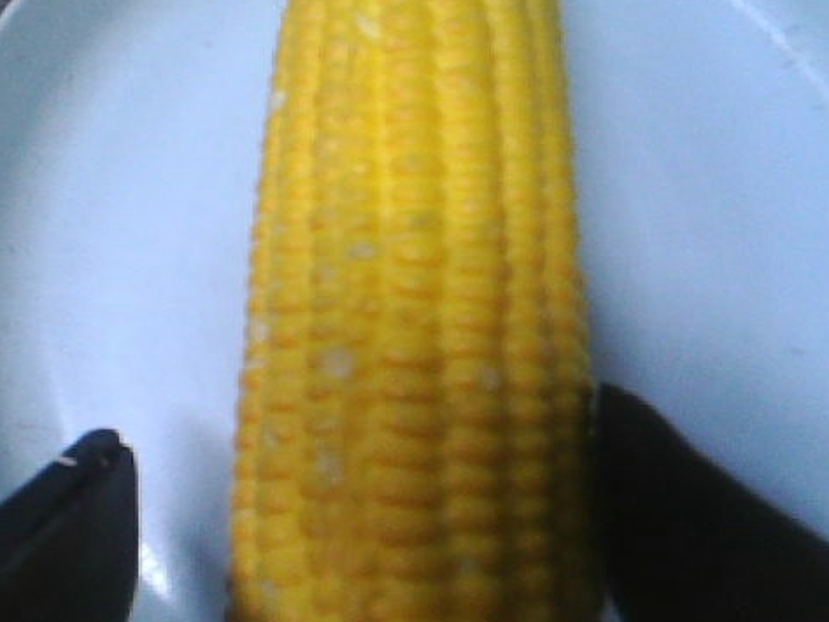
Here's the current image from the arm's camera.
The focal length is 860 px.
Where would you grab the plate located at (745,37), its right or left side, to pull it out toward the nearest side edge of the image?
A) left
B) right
B
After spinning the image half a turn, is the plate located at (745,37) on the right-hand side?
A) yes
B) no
B
